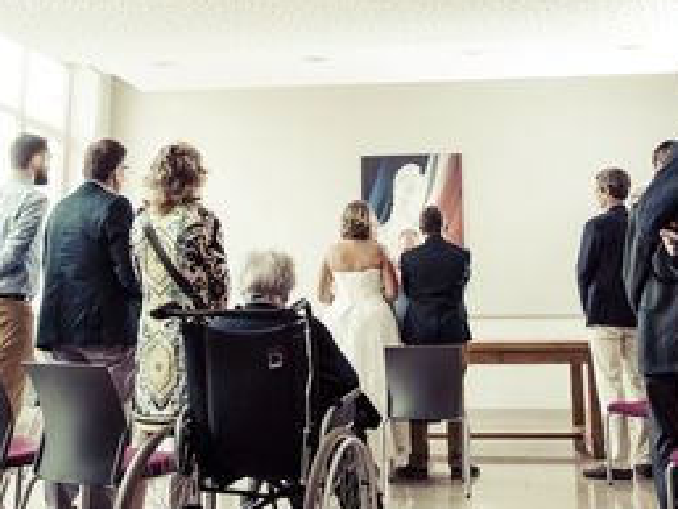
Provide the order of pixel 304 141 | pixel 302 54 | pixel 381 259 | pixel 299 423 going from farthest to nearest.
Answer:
pixel 304 141, pixel 302 54, pixel 381 259, pixel 299 423

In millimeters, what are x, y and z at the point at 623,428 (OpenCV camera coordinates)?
(1485, 881, 4706)

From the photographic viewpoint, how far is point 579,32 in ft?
20.7

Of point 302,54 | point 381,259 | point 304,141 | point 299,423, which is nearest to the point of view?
point 299,423

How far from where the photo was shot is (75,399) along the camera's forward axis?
2.81 meters

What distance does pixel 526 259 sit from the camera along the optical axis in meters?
7.81

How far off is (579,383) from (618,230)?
1.44 metres

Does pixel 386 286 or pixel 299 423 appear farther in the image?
pixel 386 286

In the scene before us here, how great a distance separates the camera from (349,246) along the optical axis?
5.02 meters

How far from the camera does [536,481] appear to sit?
479 cm

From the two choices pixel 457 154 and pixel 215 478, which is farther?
pixel 457 154

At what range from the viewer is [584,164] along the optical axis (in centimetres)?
779

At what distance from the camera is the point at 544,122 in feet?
25.8

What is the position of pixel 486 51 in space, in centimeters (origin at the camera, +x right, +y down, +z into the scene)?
(118, -163, 687)

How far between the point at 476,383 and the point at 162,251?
517 cm

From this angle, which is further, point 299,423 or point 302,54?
point 302,54

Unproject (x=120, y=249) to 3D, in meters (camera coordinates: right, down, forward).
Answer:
(-0.79, -0.03, 3.30)

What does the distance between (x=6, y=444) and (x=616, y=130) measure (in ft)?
20.8

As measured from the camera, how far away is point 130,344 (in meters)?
3.43

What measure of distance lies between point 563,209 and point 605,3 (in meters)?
2.48

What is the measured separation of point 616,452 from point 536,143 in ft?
12.1

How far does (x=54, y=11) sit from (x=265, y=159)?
2893 mm

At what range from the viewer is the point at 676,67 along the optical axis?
7430mm
